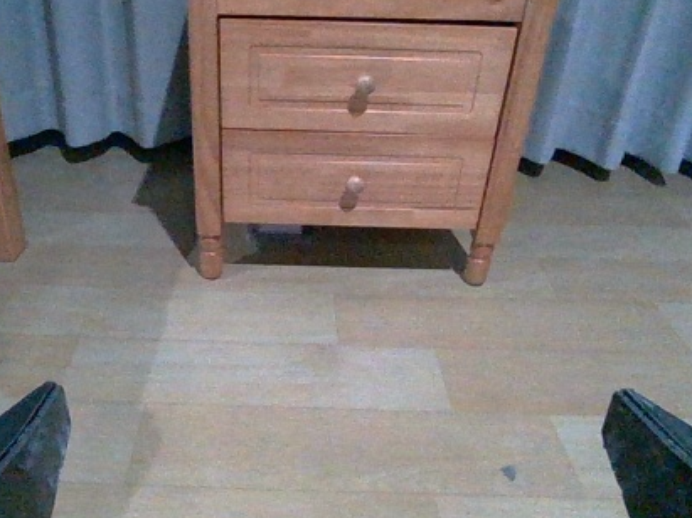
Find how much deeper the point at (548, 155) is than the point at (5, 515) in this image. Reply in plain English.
The point at (548, 155) sits 123.9 cm further back.
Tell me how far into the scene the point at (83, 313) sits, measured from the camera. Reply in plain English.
That's 93.2 cm.
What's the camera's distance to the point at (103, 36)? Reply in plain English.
Depth: 113.4 cm.
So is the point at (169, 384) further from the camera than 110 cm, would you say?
no
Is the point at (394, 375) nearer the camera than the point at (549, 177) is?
yes
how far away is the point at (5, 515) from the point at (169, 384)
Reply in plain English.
I'd say 78.3 cm.
